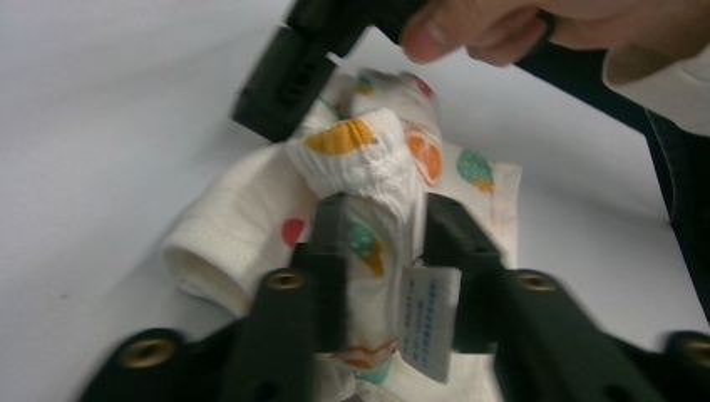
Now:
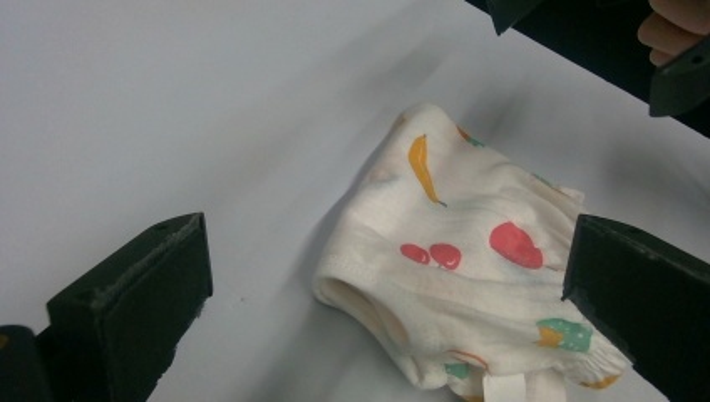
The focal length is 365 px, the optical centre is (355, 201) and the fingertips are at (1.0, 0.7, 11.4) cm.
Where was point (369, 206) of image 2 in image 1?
[250, 168]
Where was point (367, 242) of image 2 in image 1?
[237, 207]
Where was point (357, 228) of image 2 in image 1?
[228, 188]
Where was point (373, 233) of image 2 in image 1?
[247, 198]
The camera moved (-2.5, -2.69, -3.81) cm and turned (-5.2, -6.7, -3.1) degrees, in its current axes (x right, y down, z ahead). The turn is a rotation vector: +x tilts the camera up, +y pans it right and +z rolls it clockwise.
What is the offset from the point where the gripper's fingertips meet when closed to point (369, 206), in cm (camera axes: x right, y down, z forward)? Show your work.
Match in image 1: (250, 168)
Lens distortion: small
With the camera's turn undone = (250, 168) rotated by (5.2, 6.7, 3.1) degrees = (297, 131)
Disparity in y = 131 - 206 = -75 px
Pixels from centre = 131 - 201 = -70 px
Depth = (focal length * move down - pixels from centre * move ahead) / disparity = (365 * (-2.69) - (-70) * (-3.81)) / (-75) = (-981.85 - 266.7) / (-75) = -1248.55 / (-75) = 16.6 cm
Right of the camera = (x - centre x) * depth / focal length = (369 - 355) * 16.6 / 365 = 0.6 cm
Down from the camera = (y - centre y) * depth / focal length = (206 - 201) * 16.6 / 365 = 0.2 cm
Offset = (right, down, depth) - fingertips = (0.6, 0.2, 16.6) - (1.0, 0.7, 11.4) = (-0.4, -0.5, 5.2) cm
Would the fingertips close on that exact spot? no
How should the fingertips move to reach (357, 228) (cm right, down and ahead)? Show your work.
Match in image 1: (228, 188)
Lens distortion: small
With the camera's turn undone = (228, 188) rotated by (5.2, 6.7, 3.1) degrees = (275, 150)
Disparity in x = 275 - 357 = -82 px
Pixels from centre = 275 - 355 = -80 px
Depth = (focal length * move right - pixels from centre * move ahead) / disparity = (365 * (-2.5) - (-80) * (-3.81)) / (-82) = (-912.5 - 304.8) / (-82) = -1217.3 / (-82) = 14.8 cm
Right of the camera = (x - centre x) * depth / focal length = (357 - 355) * 14.8 / 365 = 0.1 cm
Down from the camera = (y - centre y) * depth / focal length = (228 - 201) * 14.8 / 365 = 1.1 cm
Offset = (right, down, depth) - fingertips = (0.1, 1.1, 14.8) - (1.0, 0.7, 11.4) = (-0.9, 0.4, 3.4) cm
Would the fingertips close on that exact spot? no
